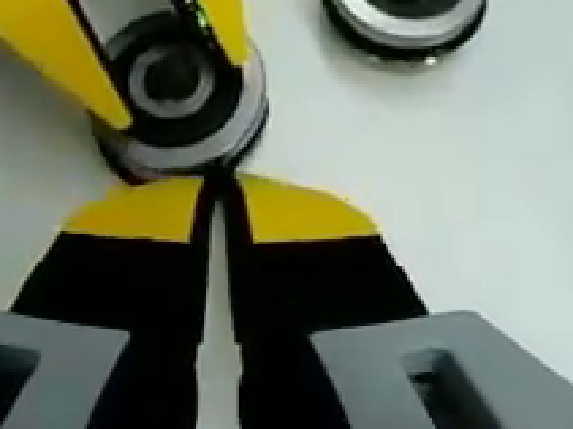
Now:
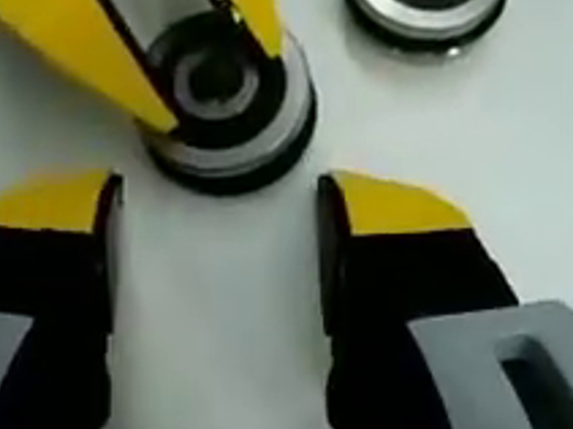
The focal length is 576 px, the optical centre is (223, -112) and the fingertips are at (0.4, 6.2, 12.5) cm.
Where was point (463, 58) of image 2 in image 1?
[437, 68]
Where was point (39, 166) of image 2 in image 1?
out of view
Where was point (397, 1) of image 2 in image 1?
[376, 8]
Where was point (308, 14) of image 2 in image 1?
[284, 17]
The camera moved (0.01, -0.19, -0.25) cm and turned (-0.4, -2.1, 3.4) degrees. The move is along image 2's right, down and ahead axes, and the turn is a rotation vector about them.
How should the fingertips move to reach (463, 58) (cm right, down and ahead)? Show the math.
Match in image 1: (437, 68)
Lens distortion: too large to triangulate
Depth ≈ 13.5 cm
Right of the camera ≈ 6.2 cm
Down from the camera ≈ 4.4 cm
From the fingertips = (right, down, depth) − fingertips = (6.2, 4.4, 13.5) − (0.4, 6.2, 12.5) = (5.8, -1.8, 1.0) cm
Between the fingers? no
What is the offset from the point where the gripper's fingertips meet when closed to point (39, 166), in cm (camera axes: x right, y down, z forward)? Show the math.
Match in image 1: out of view, so can't triangulate
Depth ≈ 13.4 cm
Right of the camera ≈ -4.9 cm
Down from the camera ≈ 7.4 cm
From the fingertips = (right, down, depth) − fingertips = (-4.9, 7.4, 13.4) − (0.4, 6.2, 12.5) = (-5.3, 1.2, 0.9) cm
Between the fingers? no
